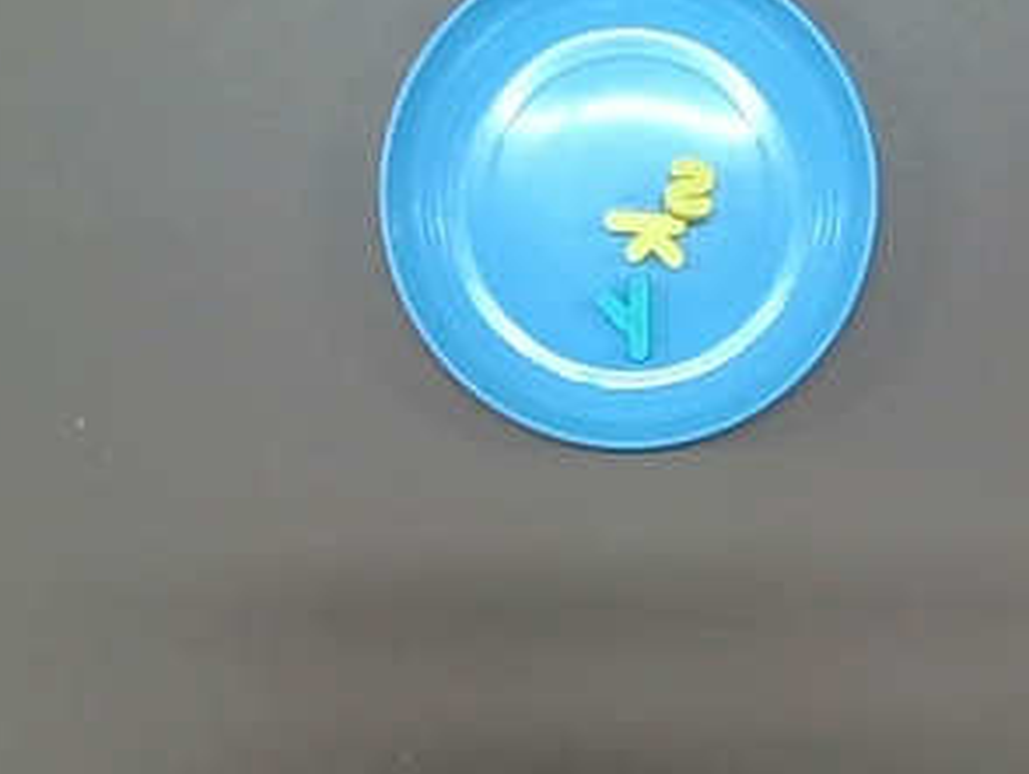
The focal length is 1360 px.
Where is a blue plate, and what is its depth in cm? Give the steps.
Pixel: (512, 309)
Edges: (379, 196), (880, 196)
Apparent size = 880 - 379 = 501 px
Actual size ~ 19.9 cm
Depth = focal length * actual size / apparent size = 1360 * 19.9 / 501 = 54.0 cm
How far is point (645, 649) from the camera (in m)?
0.596
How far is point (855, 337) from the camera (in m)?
0.573
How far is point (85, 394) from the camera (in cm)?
57.7
